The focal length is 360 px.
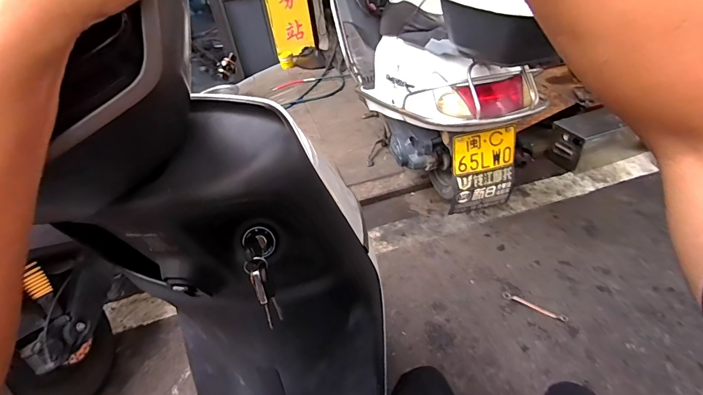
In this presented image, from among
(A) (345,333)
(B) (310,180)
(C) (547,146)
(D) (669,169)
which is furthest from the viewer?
(C) (547,146)

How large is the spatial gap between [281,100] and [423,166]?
128.1 cm

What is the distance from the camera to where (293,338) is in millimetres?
575

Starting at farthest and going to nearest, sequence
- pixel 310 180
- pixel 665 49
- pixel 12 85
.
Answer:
pixel 310 180 → pixel 665 49 → pixel 12 85

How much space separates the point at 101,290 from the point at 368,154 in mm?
1203

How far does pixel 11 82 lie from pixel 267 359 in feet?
1.779

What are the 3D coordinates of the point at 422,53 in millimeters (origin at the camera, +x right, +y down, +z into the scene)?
(217, -444, 1109)

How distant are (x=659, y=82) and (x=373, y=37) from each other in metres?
1.794

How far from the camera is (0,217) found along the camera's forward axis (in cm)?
17.7

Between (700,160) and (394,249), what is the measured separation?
118.4cm

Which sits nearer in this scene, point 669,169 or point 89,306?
point 669,169

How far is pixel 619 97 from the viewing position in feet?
0.776

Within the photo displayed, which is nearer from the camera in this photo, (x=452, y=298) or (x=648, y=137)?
(x=648, y=137)

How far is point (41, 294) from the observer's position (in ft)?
3.032

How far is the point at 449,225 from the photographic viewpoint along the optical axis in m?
1.453

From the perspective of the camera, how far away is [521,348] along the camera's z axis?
1.026m

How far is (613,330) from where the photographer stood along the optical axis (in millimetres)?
1036

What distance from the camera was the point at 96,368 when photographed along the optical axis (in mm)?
1029

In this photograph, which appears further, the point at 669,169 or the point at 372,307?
the point at 372,307

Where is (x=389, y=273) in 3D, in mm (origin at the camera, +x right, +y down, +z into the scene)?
(139, 274, 1300)

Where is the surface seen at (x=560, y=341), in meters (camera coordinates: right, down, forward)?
(0.598, 0.412, 1.031)

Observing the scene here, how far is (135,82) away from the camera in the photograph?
0.242 m

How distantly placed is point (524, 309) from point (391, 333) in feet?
1.380
